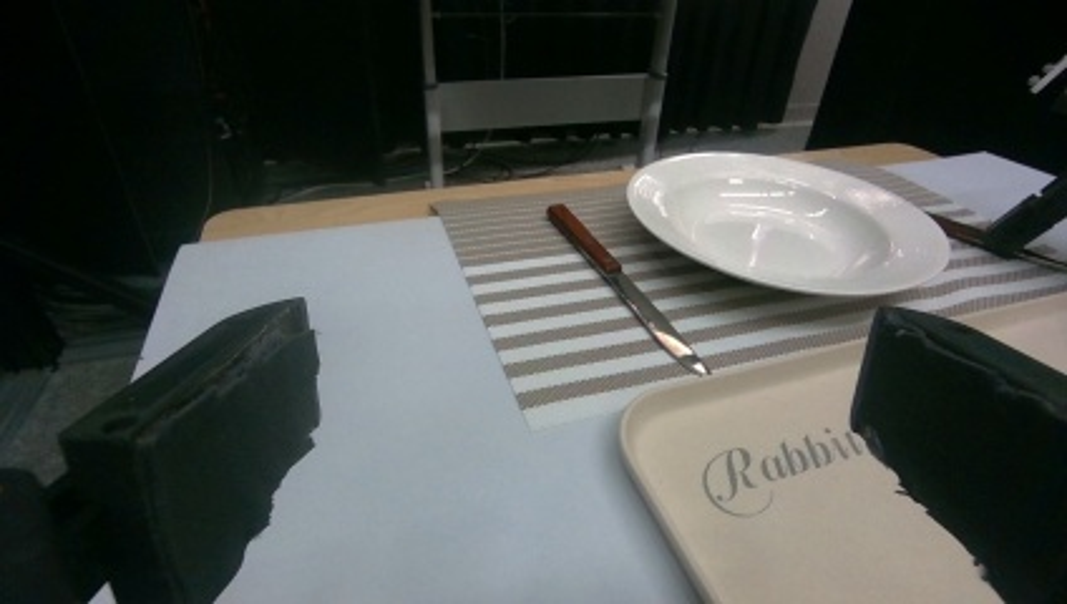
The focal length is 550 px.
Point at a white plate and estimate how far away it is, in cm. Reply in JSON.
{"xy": [776, 220], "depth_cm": 43.2}
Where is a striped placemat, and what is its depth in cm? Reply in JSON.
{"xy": [582, 358], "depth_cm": 30.1}
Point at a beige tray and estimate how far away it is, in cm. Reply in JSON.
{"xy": [791, 522], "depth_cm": 22.0}
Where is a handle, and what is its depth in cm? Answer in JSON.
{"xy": [564, 220], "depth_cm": 41.5}
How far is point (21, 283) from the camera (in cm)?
112.2
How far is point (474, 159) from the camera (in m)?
2.152
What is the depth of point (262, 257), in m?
0.376
